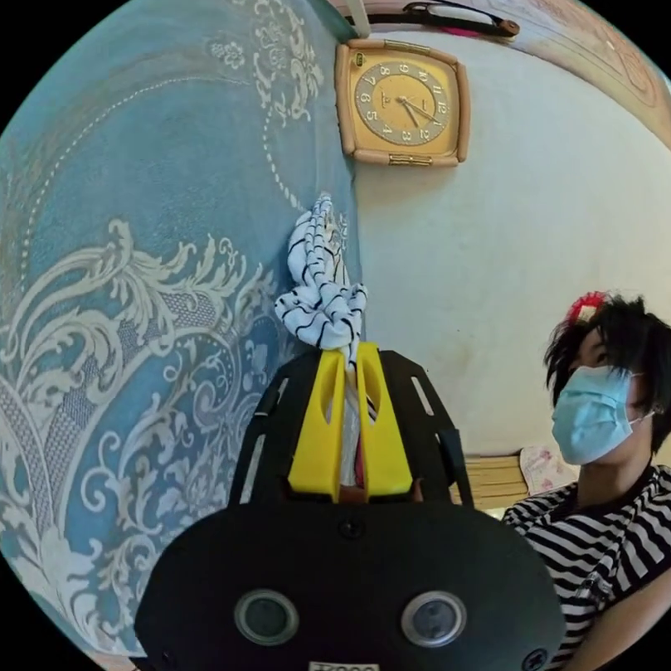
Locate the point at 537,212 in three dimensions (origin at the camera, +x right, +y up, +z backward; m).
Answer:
(0.709, 0.457, -0.567)

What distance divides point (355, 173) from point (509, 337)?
0.97 m

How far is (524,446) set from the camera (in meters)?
1.55

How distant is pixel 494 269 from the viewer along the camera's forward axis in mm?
755

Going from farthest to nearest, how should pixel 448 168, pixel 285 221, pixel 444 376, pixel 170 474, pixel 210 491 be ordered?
pixel 444 376, pixel 448 168, pixel 285 221, pixel 210 491, pixel 170 474

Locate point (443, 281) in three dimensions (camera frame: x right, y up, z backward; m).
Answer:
(0.421, 0.217, -0.844)

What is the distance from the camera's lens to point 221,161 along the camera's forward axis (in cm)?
16.2

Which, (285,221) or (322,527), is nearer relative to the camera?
(322,527)

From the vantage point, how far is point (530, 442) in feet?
4.88

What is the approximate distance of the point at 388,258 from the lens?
32.98 inches

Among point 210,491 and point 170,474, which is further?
point 210,491

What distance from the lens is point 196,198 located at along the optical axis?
14.9cm

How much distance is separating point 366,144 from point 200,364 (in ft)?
2.18

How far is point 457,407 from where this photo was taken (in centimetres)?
132.1

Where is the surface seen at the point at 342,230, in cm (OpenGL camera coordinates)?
(1.7, 27.7, -57.9)

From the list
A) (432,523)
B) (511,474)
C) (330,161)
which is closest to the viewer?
(432,523)

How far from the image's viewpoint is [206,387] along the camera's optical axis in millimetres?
180

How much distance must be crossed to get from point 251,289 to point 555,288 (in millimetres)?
1133

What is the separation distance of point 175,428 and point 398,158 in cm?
73.1

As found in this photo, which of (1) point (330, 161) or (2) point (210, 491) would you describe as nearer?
(2) point (210, 491)

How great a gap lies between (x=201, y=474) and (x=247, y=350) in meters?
0.13

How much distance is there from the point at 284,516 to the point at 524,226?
3.283 feet

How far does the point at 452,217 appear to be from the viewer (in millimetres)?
685
